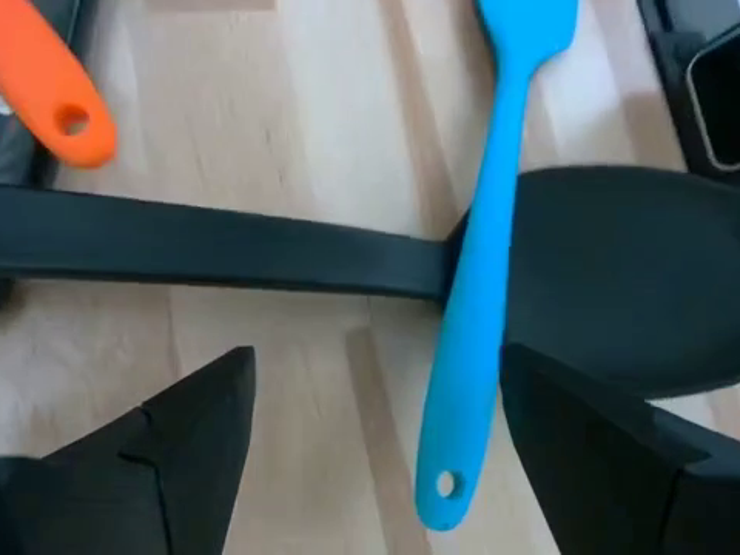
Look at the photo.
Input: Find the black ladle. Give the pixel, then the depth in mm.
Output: (304,253), 120 mm
